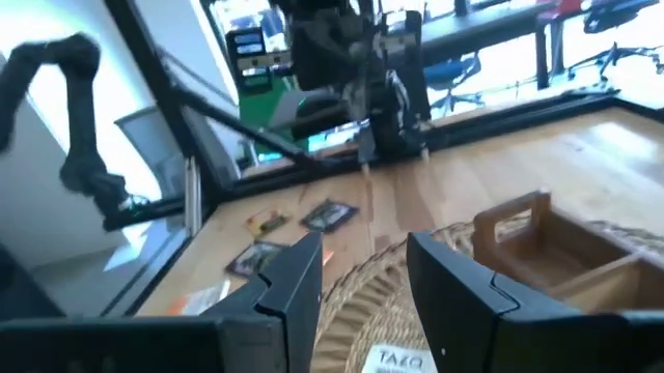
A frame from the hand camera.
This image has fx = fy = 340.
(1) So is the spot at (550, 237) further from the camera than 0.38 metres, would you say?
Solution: No
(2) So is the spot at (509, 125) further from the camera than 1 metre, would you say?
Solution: No
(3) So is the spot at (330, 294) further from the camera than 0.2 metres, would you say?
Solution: Yes
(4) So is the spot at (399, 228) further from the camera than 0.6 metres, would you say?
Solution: No
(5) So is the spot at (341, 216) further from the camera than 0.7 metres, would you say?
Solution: No
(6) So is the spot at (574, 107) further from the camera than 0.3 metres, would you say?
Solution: Yes
